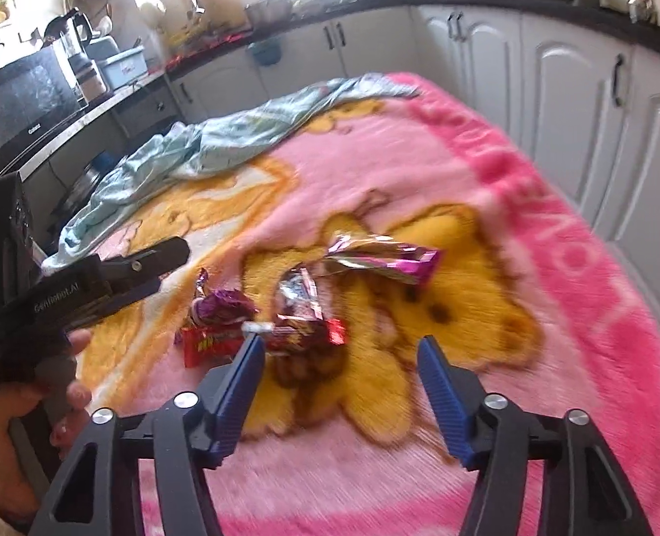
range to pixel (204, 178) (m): 0.406
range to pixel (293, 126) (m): 0.427
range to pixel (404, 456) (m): 0.134
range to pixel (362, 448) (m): 0.144
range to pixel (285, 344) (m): 0.183
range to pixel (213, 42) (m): 1.291
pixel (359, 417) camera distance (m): 0.155
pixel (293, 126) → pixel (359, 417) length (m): 0.411
